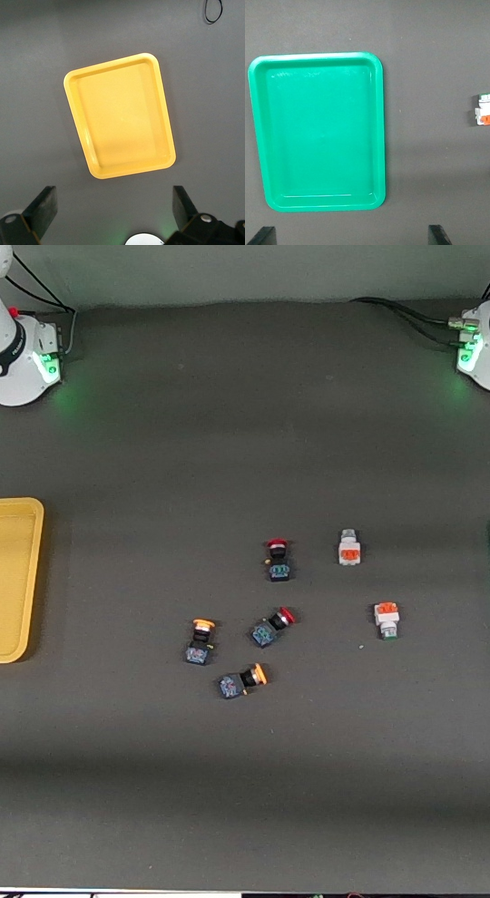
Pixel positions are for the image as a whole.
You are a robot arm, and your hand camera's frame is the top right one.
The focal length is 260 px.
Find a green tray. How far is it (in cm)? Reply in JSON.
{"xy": [316, 132], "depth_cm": 55.7}
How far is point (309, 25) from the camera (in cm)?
50.9
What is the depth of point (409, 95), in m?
0.541
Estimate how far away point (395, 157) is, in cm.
57.3
